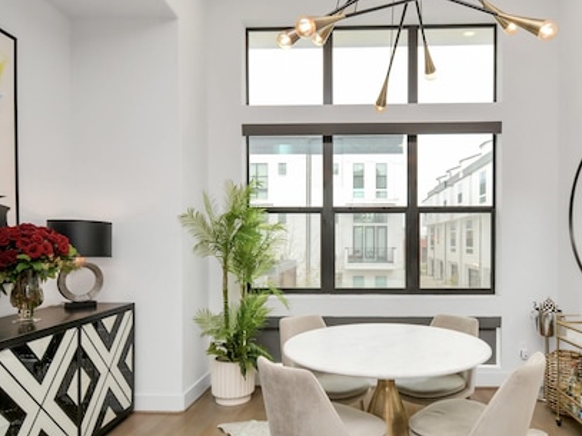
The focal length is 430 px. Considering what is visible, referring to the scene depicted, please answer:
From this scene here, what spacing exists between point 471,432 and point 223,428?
199cm

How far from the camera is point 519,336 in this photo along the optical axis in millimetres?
3713

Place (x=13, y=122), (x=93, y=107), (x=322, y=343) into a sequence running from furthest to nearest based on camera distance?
(x=93, y=107)
(x=13, y=122)
(x=322, y=343)

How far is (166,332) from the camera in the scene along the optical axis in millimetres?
3557

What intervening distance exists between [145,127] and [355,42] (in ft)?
7.15

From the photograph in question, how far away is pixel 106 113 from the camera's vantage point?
373 cm

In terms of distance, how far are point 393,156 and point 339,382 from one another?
239 centimetres

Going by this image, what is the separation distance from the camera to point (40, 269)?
8.83 ft

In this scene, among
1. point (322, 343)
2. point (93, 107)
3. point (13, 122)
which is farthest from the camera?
point (93, 107)

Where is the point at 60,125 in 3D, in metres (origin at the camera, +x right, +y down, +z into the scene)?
(-1.76, -0.71, 3.62)

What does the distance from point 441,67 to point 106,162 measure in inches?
125

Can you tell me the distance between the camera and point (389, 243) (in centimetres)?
414

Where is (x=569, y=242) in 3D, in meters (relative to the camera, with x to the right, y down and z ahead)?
(2.43, 0.21, 3.46)

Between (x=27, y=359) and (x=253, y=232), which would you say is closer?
(x=27, y=359)

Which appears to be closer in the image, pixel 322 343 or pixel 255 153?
pixel 322 343

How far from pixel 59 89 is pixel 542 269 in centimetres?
438

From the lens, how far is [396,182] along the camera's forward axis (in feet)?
13.6

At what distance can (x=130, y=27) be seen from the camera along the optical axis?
3.72 metres

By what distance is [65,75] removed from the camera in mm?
3713

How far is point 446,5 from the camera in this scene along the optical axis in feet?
13.1

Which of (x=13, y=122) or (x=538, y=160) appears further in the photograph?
(x=538, y=160)

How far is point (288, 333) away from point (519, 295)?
7.59ft

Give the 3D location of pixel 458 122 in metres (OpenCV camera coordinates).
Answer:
(1.58, -0.90, 3.92)
